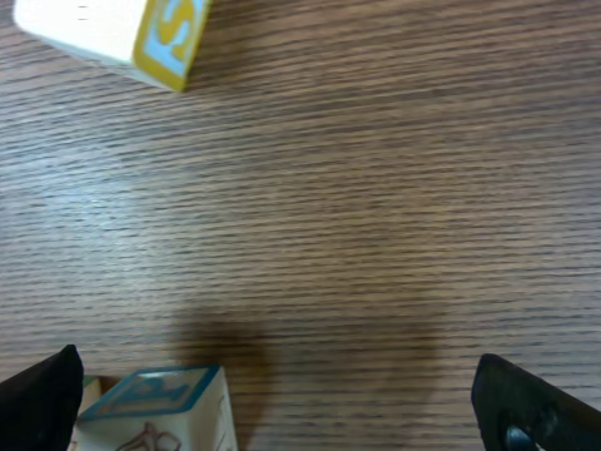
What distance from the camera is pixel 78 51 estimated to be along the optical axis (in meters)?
0.10

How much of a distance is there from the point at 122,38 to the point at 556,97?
0.349 ft

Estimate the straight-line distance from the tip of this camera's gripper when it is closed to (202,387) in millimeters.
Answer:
23

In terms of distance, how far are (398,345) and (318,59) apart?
8.2 cm

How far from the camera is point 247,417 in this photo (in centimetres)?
11.9

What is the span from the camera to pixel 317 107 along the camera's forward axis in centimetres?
11.2

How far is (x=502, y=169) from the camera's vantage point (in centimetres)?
10.9

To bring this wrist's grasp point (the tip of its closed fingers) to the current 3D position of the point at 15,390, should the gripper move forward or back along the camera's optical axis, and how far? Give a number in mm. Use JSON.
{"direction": "back", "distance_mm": 26}

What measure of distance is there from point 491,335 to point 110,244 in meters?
0.11

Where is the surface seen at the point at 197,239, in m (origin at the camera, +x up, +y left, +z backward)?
(-0.004, 0.031, -0.118)

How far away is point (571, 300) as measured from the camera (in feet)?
0.35

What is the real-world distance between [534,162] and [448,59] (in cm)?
3.5

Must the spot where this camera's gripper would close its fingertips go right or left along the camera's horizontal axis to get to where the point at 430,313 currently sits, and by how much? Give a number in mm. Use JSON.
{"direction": "right", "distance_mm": 41}

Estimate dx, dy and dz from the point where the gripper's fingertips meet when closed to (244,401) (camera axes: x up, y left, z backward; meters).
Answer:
(-0.017, 0.011, -0.024)

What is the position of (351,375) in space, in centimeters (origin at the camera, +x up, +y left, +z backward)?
(-4.2, -1.4, -11.5)

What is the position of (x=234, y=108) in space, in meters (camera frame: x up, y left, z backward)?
(0.033, 0.019, -0.115)

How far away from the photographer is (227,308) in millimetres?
118

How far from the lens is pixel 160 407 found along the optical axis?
9.3 centimetres

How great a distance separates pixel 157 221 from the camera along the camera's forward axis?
0.12 meters

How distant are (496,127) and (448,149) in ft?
0.04

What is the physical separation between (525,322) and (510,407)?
3.4cm

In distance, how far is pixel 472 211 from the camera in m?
0.11
